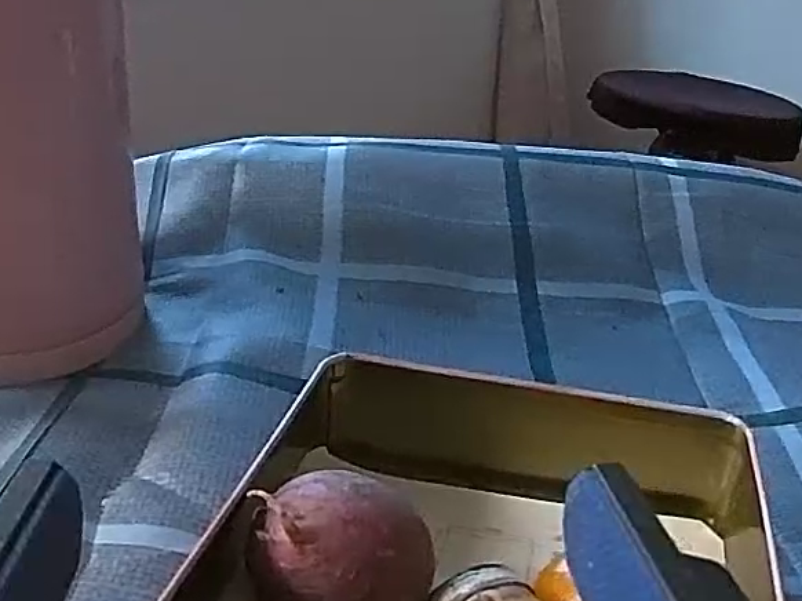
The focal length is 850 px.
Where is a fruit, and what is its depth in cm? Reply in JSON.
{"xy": [343, 542], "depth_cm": 20.0}
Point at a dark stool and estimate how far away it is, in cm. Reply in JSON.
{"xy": [703, 119], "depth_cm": 198.6}
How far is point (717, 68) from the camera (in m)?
2.408
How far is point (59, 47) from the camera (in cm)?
32.9
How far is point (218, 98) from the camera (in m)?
1.552
